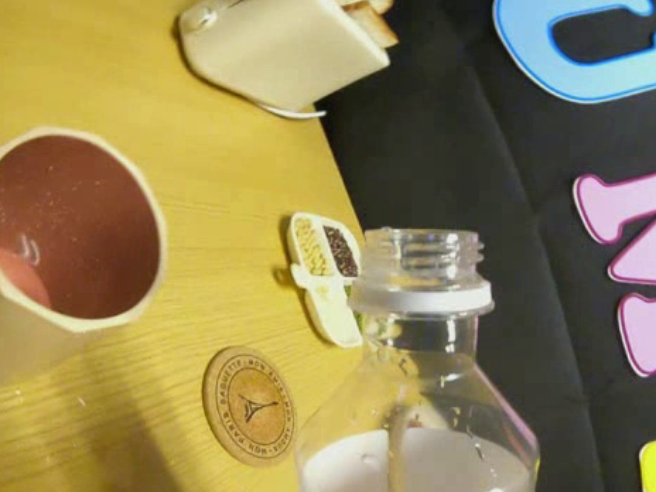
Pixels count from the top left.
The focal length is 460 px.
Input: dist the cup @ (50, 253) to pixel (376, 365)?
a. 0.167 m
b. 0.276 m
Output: a.
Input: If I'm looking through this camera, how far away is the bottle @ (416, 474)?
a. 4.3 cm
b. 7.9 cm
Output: b.
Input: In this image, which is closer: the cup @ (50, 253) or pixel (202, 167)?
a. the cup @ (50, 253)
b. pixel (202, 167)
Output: a.
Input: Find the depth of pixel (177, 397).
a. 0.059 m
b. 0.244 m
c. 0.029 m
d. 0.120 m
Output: b.
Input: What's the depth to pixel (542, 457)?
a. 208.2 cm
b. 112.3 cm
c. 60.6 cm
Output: c.
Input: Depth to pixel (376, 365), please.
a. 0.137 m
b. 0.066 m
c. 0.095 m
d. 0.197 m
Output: c.
